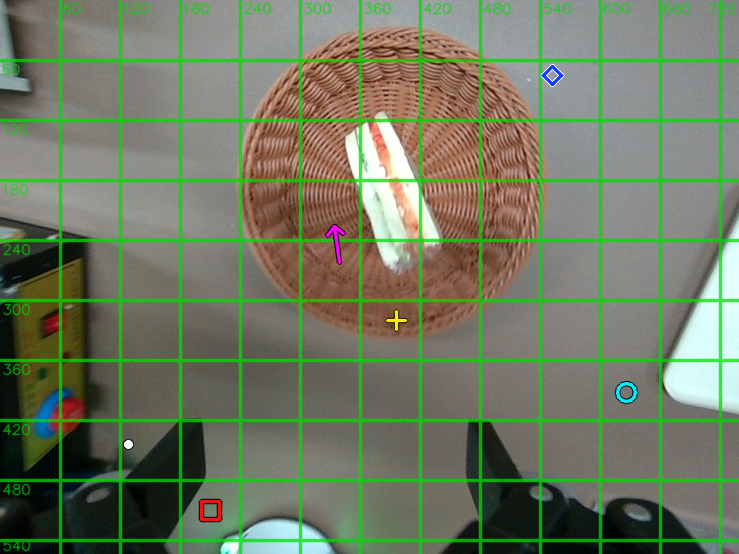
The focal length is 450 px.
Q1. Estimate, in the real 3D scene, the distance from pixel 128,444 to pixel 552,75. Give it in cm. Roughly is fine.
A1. 69 cm

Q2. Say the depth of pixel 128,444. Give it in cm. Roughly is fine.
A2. 62 cm

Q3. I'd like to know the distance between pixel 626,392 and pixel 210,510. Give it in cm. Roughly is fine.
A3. 59 cm

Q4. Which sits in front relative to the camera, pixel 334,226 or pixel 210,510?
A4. Pixel 334,226

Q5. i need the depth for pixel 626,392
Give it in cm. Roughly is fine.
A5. 54 cm

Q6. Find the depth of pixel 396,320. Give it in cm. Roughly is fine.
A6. 48 cm

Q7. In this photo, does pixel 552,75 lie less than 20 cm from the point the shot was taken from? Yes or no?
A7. No

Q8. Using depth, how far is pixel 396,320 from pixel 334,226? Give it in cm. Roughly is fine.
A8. 12 cm

